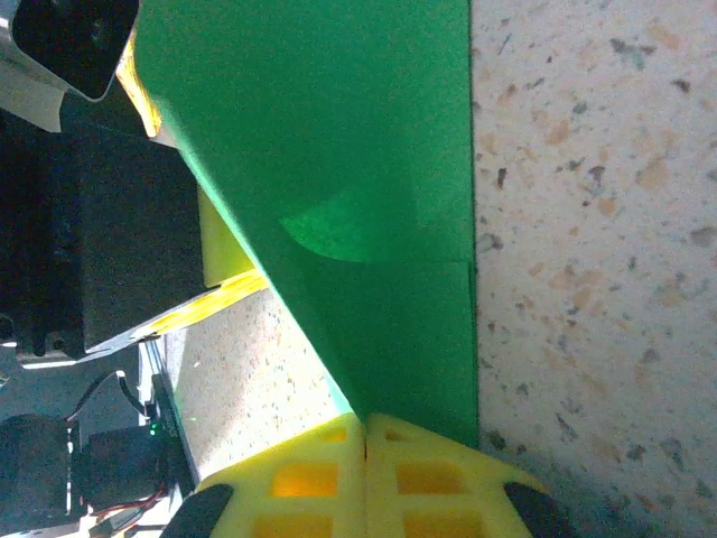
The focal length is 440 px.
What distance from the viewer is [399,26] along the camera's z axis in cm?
8.9

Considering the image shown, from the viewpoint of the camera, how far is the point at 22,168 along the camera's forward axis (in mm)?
115

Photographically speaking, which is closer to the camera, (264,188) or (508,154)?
(508,154)

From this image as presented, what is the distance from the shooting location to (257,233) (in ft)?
0.330

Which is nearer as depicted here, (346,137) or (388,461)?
(388,461)

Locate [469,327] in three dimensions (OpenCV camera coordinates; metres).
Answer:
(0.021, 0.011, 0.085)

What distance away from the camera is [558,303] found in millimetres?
70

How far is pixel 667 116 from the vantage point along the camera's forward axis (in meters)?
0.056

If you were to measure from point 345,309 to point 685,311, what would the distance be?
6.5cm

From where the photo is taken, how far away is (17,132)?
0.114 m

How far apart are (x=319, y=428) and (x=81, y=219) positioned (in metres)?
0.081

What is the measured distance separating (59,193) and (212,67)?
0.057 m

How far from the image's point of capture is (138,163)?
0.363ft

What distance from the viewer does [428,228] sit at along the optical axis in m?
0.091

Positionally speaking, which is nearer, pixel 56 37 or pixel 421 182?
pixel 421 182

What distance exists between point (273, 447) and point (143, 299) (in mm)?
57

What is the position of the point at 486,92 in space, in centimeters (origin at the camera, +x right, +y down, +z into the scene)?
(2.4, -3.4, 8.2)

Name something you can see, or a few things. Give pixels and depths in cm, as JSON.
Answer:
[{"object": "paper", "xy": [359, 145], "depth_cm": 9.7}]
